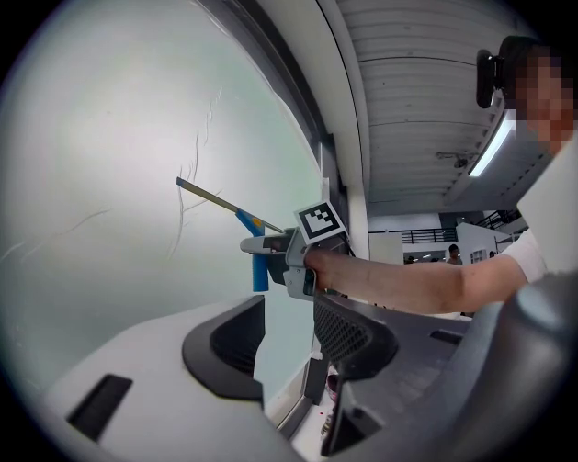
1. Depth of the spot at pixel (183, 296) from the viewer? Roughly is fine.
0.18 m, roughly.
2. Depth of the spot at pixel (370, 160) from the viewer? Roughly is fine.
1.70 m, roughly.
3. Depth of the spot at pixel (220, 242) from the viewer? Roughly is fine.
0.25 m, roughly.
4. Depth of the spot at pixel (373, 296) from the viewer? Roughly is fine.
0.19 m, roughly.
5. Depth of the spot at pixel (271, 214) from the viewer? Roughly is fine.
0.41 m, roughly.
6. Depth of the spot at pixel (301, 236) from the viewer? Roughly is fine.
0.22 m, roughly.
